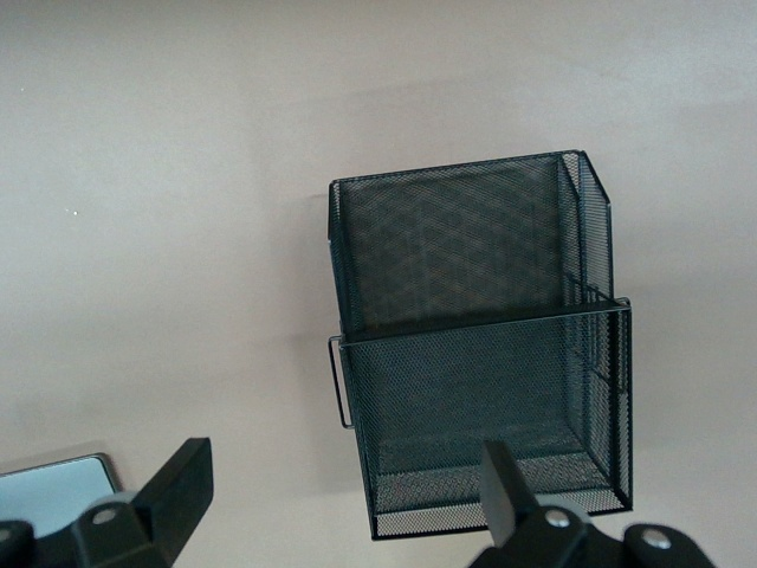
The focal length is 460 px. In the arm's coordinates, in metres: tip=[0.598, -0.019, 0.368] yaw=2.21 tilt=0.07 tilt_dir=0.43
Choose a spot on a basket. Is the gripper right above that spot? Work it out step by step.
Basket: at (503, 342)
Going straight down, the gripper lands at: (373, 279)
Gap right in the picture ≈ 0.152 m
Gap up in the picture ≈ -0.078 m
Picture right, in the arm's axes = (cos(yaw), sin(yaw)) = (cos(2.21), sin(2.21)) = (-0.597, 0.803)
Picture up, in the arm's axes = (-sin(yaw), cos(yaw)) = (-0.803, -0.597)
Move = gap right * picture right + gap up * picture up = 0.152 * (-0.597, 0.803) + (-0.078) * (-0.803, -0.597) = (-0.028, 0.169) m
Target = tip + move = (0.598, -0.019) + (-0.028, 0.169) = (0.570, 0.150) m
Distance to move = sqrt((-0.028)^2 + 0.169^2) = 0.171 m
Lined up (within 0.02 m)? 0.171 >= 0.02, so no
